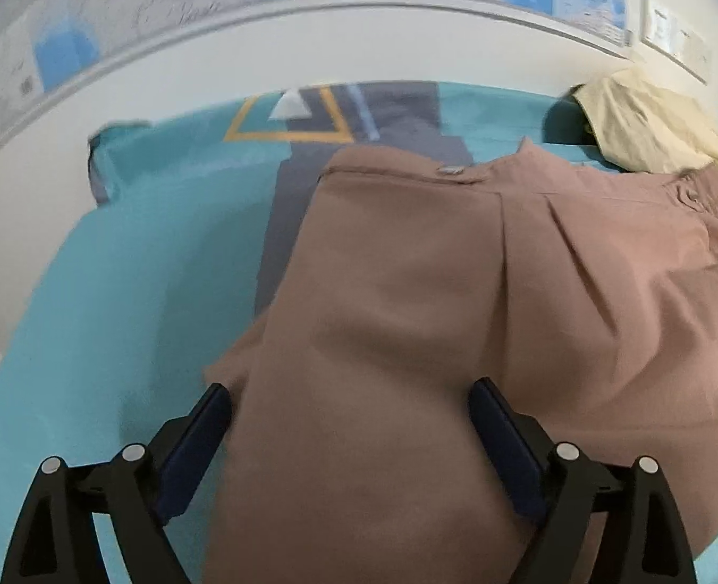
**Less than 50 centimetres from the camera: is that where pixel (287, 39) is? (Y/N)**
Y

